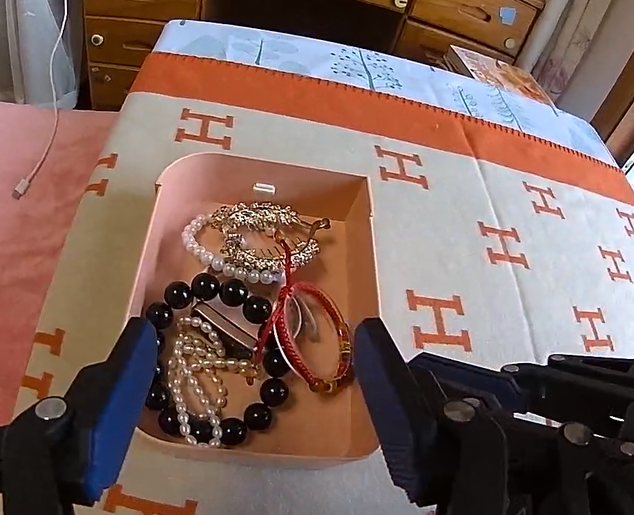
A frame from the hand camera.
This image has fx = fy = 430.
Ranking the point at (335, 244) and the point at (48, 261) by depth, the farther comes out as the point at (48, 261).
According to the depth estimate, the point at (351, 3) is 95 cm from the camera.
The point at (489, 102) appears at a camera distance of 50 cm.
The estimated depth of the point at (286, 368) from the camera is 21 cm.
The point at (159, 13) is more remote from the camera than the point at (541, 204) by 50 cm.
